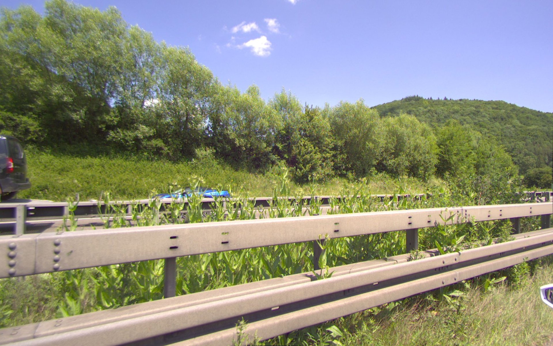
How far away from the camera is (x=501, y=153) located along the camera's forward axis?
5446 centimetres

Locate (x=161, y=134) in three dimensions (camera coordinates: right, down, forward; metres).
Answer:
(-10.46, -3.48, 25.32)

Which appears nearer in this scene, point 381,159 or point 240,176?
point 240,176

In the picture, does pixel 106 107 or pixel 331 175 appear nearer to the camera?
pixel 106 107

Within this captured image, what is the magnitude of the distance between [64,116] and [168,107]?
7.27m

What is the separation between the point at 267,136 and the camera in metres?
32.4

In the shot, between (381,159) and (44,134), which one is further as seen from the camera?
(381,159)

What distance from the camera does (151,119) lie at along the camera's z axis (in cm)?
2298

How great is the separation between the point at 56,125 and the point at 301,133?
22.3m

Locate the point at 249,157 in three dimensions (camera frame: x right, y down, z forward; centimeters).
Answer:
(-303, -175, 2949)

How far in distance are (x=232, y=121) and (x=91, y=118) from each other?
1129cm

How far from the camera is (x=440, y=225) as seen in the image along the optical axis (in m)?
3.55

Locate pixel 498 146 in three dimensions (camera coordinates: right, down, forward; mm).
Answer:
(42690, -5269, 54998)

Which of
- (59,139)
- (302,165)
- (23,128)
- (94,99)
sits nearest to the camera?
(23,128)

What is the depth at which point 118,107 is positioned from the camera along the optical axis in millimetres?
21467

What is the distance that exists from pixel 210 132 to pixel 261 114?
5.63 metres

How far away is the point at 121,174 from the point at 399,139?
112ft

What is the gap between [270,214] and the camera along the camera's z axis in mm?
4294

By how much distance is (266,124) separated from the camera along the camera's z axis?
94.3ft

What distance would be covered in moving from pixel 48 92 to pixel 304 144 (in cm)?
2124

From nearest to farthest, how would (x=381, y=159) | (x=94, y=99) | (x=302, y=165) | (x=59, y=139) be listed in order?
(x=59, y=139)
(x=94, y=99)
(x=302, y=165)
(x=381, y=159)

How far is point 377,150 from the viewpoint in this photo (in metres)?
33.5

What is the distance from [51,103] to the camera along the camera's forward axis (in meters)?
20.2
